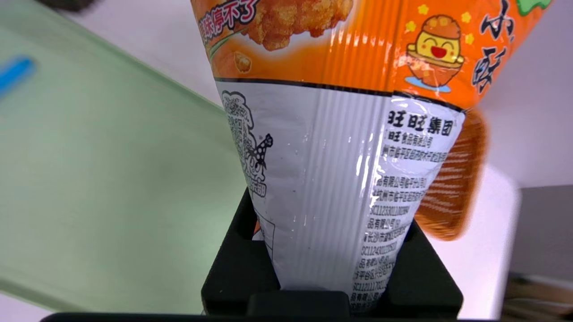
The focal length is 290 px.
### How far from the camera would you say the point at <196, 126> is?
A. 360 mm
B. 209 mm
A.

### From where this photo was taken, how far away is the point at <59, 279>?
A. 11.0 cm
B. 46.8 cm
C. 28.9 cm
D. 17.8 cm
C.

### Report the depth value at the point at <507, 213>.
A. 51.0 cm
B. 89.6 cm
A.

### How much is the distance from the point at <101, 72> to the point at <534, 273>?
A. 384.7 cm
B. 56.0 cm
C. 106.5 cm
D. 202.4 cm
C.

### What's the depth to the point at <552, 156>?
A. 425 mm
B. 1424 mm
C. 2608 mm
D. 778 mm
A.

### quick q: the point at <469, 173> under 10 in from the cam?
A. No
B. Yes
A.

